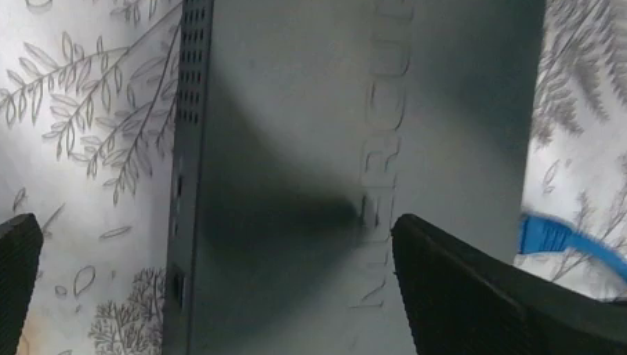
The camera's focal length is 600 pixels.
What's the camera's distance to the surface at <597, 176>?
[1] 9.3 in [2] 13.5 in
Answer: 1
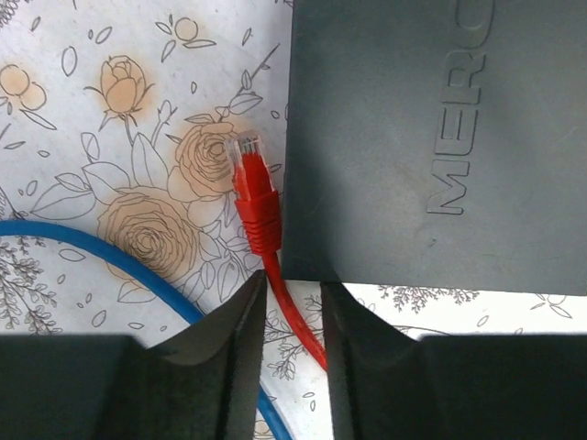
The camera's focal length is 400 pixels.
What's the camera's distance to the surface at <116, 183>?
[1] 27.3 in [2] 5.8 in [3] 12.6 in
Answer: 2
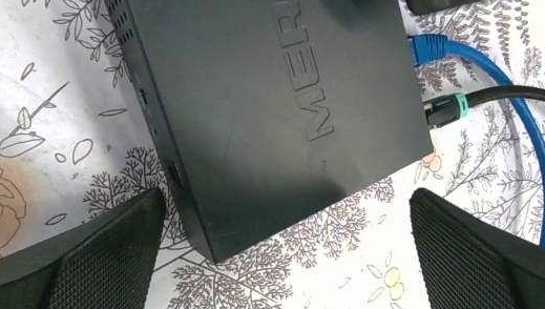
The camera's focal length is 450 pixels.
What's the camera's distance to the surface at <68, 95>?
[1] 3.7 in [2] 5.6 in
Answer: 2
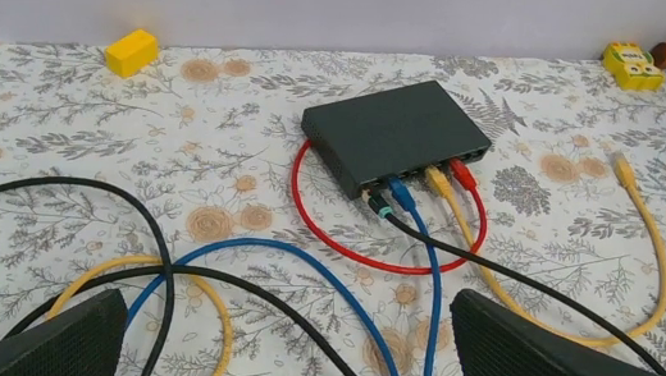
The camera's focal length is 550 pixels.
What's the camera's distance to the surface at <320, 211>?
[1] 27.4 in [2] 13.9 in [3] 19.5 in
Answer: 3
